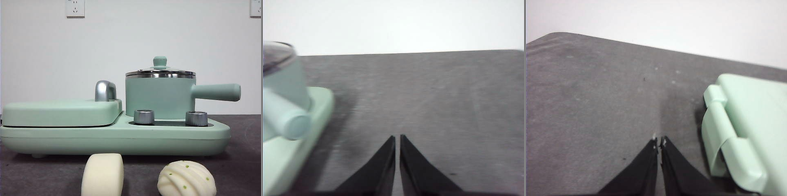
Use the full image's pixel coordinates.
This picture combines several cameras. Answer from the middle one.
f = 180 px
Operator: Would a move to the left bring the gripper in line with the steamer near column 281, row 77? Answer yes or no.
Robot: Yes
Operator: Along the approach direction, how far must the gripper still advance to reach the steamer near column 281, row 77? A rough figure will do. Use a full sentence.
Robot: The fingertips would come level with the steamer near column 281, row 77 after a forward move of 5 in.
